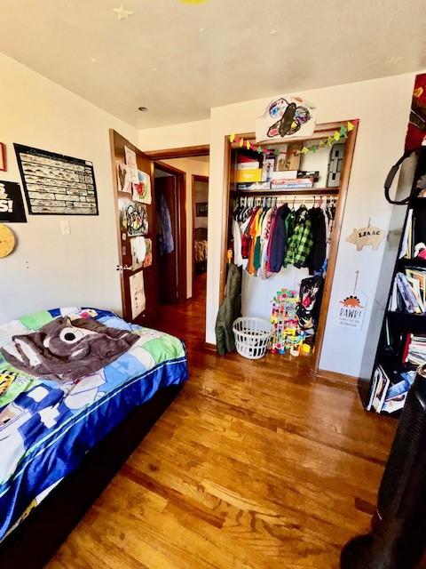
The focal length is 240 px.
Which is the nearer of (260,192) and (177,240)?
(260,192)

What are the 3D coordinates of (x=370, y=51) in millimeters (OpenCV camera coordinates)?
(889, -1314, 1340)

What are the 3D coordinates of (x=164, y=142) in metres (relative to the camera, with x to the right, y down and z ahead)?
(-0.50, -1.48, 2.48)

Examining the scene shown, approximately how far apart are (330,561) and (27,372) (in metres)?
1.62

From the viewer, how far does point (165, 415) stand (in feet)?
5.53

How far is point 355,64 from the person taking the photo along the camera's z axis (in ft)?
4.77

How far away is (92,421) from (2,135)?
1.79 meters

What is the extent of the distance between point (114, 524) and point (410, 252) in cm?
215

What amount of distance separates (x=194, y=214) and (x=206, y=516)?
351cm

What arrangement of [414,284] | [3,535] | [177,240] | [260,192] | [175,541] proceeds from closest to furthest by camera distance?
[3,535] < [175,541] < [414,284] < [260,192] < [177,240]

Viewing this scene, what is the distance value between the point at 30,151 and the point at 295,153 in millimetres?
2035

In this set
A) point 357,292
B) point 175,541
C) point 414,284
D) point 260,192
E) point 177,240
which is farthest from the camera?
point 177,240

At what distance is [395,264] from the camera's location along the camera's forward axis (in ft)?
4.96

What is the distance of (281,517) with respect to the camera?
1115 mm

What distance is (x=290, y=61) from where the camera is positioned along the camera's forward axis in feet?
4.75

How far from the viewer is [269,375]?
213 centimetres

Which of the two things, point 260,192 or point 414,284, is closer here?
point 414,284

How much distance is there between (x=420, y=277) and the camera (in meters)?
1.50

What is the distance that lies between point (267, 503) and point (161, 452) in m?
0.63

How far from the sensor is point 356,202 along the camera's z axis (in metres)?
1.78

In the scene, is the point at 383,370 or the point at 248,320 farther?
the point at 248,320

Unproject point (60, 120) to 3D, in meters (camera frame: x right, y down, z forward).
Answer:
(-1.16, -1.25, 1.81)

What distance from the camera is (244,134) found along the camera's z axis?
6.43 feet
